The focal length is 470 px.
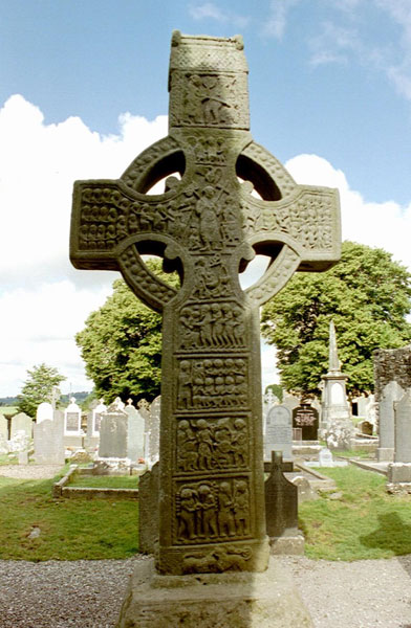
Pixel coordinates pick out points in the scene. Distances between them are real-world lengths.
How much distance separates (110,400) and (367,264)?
61.5 ft

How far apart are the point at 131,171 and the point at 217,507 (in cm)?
229

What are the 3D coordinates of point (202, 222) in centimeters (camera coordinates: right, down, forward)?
(-2, -63, 318)

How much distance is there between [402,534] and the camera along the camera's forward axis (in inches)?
294

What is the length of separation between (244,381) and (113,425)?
10.2 metres

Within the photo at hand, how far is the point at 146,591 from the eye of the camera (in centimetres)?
259

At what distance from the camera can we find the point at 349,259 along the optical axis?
30609 millimetres

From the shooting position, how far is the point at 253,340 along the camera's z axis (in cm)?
309

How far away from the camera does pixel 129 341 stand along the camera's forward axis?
3006cm

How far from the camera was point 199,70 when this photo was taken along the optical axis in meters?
3.29

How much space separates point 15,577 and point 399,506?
712 cm

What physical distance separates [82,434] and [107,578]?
18.4 meters

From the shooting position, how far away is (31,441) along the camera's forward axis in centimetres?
2239

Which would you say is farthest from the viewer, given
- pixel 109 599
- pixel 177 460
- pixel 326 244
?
pixel 109 599

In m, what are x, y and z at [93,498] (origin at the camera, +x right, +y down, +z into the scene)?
(-2.39, 3.96, 9.96)

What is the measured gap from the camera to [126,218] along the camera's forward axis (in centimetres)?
319

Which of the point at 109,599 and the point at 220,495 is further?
the point at 109,599

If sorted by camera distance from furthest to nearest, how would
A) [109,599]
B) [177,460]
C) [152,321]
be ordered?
[152,321], [109,599], [177,460]

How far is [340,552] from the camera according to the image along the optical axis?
263 inches

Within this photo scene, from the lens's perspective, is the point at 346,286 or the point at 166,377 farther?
the point at 346,286

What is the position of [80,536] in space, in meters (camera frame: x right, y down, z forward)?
(-2.02, 3.59, 7.50)

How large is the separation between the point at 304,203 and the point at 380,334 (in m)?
26.1

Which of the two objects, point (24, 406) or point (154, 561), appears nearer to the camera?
point (154, 561)
